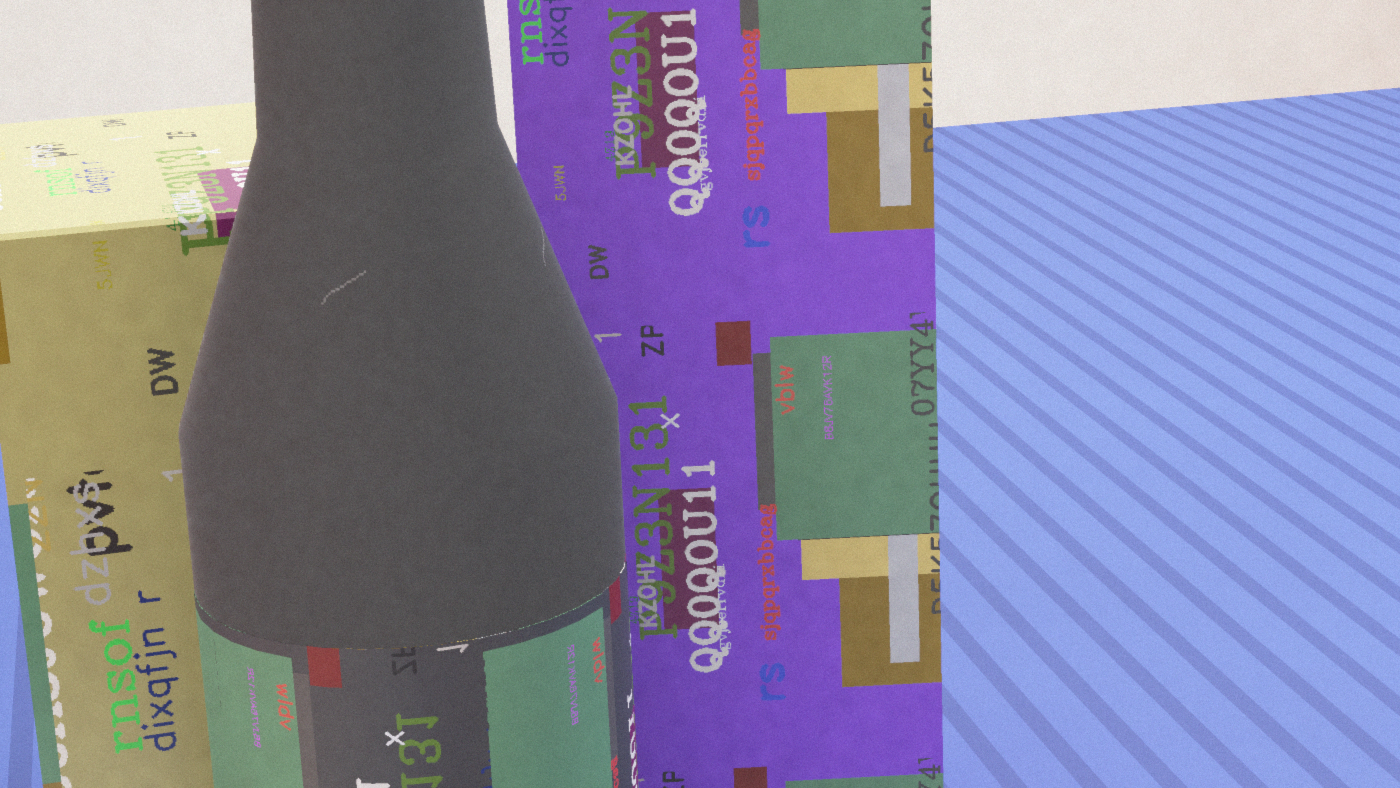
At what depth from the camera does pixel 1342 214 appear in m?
1.045

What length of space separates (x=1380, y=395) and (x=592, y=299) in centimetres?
47.0

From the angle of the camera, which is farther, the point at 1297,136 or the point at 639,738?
the point at 1297,136

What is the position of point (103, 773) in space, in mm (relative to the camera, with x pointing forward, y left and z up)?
(399, 91, -58)

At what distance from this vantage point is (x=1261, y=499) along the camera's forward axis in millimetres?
723

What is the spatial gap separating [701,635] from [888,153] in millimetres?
82

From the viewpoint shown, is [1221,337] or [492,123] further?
[1221,337]

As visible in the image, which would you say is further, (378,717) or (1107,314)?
(1107,314)

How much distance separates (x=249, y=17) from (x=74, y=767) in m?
2.466

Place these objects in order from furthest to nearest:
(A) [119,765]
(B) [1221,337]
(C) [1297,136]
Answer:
(C) [1297,136], (B) [1221,337], (A) [119,765]

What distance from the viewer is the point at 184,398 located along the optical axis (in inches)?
15.23

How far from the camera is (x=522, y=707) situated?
0.345 m

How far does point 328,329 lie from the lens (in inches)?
13.10

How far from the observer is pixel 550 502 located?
13.45 inches

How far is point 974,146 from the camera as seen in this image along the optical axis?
120.4 centimetres

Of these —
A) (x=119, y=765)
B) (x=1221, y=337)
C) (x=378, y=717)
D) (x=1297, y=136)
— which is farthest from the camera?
(x=1297, y=136)

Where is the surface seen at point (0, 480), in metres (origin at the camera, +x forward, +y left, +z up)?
(0.786, 0.210, -0.026)

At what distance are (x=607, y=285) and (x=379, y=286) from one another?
71 mm

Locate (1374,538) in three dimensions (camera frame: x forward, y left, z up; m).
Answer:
(0.690, -0.178, -0.038)

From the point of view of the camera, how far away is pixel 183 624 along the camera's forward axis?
39.6cm

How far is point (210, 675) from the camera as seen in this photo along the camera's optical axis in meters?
0.356

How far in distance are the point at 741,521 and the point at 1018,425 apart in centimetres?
39.7

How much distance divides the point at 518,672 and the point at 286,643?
0.100ft
